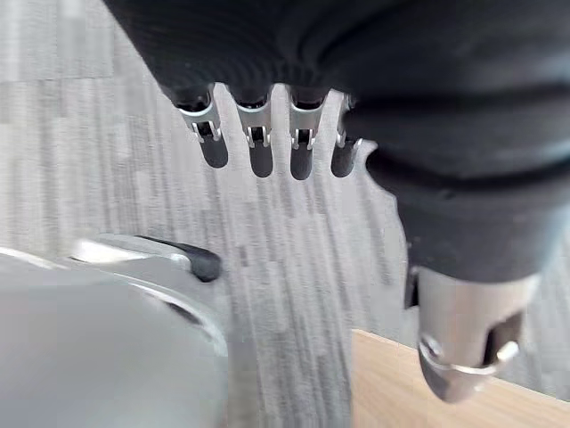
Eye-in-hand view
1. Checking: how far is the spot at pixel (x=407, y=203) from the spot at pixel (x=526, y=342), in inches? Digits only.
39.3
2. What is the Euclidean distance between the spot at pixel (x=322, y=196) and the spot at pixel (x=256, y=393), in inches? Digits only.
18.0
3. The spot at pixel (x=477, y=314) — depth, in inches? Digits only.
2.5
4. How far back from the lens is the spot at pixel (x=256, y=393), in inches? Digits only.
21.9
5. camera to the spot at pixel (x=407, y=203) longer than camera to the spot at pixel (x=526, y=342)? Reply YES or NO.
NO.
6. What's the depth to the spot at pixel (x=322, y=196), in inches? Digits only.
26.3
7. I need to know which of the spot at pixel (x=27, y=123) and the spot at pixel (x=4, y=316) is farther from the camera.
spot at pixel (x=27, y=123)
